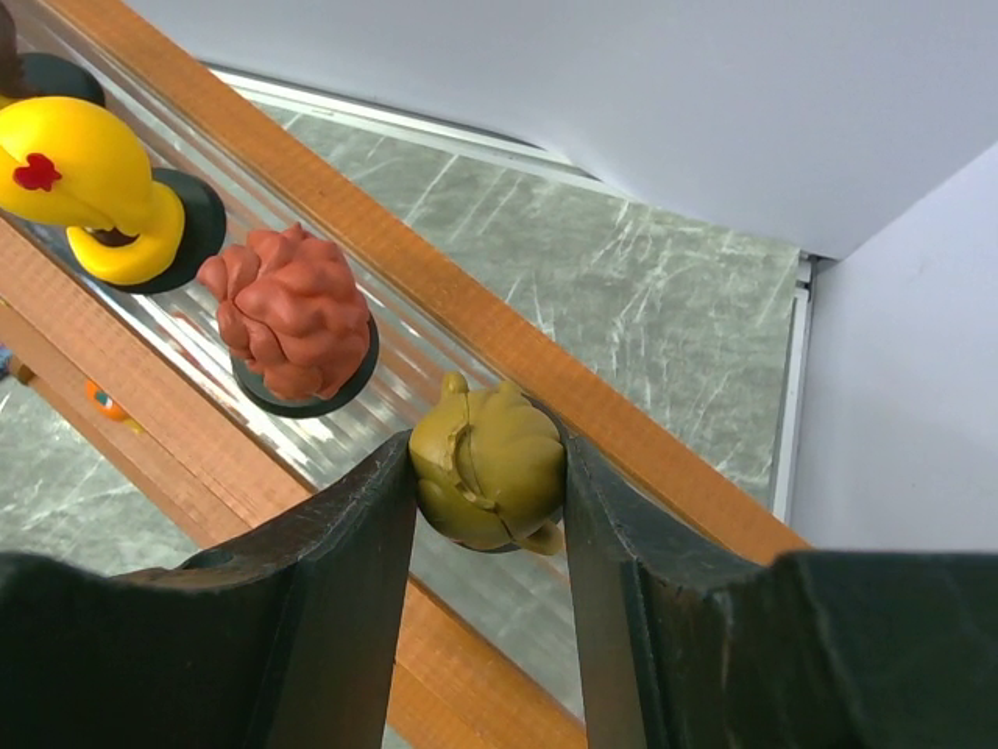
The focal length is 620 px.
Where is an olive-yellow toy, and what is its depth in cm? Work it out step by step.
Pixel: (487, 465)
Edge pixels: (411, 459), (565, 468)
Size in pixels = sqrt((565 - 411)^2 + (468 - 459)^2) = 154 px
Real size: about 3.1 cm
Depth = focal length * real size / size in pixels = 620 * 3.1 / 154 = 12.5 cm
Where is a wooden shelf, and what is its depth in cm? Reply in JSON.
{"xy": [468, 289], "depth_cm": 20.7}
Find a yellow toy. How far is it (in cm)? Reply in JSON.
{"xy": [86, 184], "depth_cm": 15.4}
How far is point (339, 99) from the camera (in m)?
0.575
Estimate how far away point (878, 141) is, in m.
0.431
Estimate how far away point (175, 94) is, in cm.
22.1
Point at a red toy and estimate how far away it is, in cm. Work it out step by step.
Pixel: (292, 311)
Edge pixels: (252, 231), (330, 396)
Size in pixels = sqrt((330 - 252)^2 + (396 - 231)^2) = 183 px
Real size: about 4.6 cm
Depth = focal length * real size / size in pixels = 620 * 4.6 / 183 = 15.6 cm
